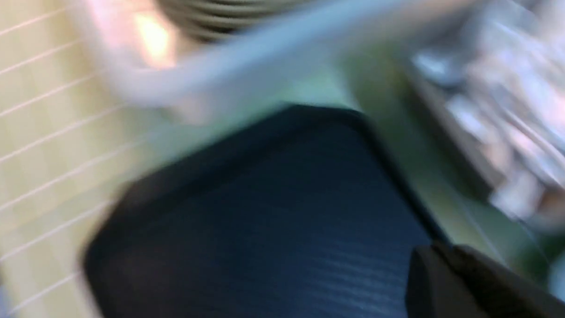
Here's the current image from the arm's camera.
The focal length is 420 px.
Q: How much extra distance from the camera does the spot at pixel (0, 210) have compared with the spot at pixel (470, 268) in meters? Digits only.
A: 0.318
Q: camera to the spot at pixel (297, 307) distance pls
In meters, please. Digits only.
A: 0.388
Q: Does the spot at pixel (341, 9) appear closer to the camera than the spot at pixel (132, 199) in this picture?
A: Yes
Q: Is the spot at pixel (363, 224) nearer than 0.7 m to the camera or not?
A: Yes
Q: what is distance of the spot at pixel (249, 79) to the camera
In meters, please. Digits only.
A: 0.406
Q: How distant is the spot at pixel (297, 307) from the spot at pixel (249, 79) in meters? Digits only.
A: 0.219
